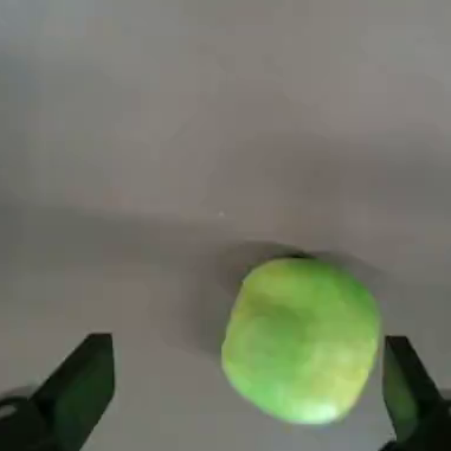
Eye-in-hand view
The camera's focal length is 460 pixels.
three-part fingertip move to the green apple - right by 0.019 metres, down by 0.022 metres and forward by 0.046 metres
